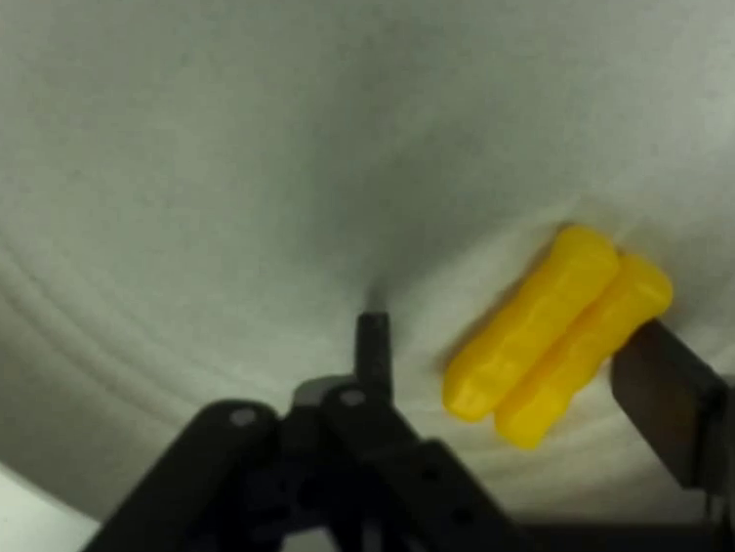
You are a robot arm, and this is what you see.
[request] What distance is the pale round plate at pixel 149,126 from the camera at?
[reply] roughly 0.148 m
[request] Which is closest to the camera between point 558,182 and point 238,452?
[reply] point 238,452
[request] If I drew a straight line from the pale round plate at pixel 149,126 to point 89,485, how long would it be?
[reply] roughly 0.081 m
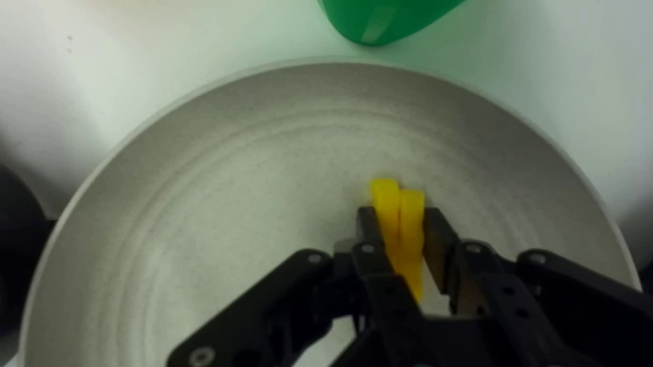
[request] What distance is the green cup at pixel 380,20 from the camera at?
[reply] roughly 0.130 m
[request] Which is closest to the camera between the plate at pixel 244,178 and point 601,285?
[reply] point 601,285
[request] If I drew a straight line from the plate at pixel 244,178 to point 225,120, how long would it be?
[reply] roughly 0.028 m
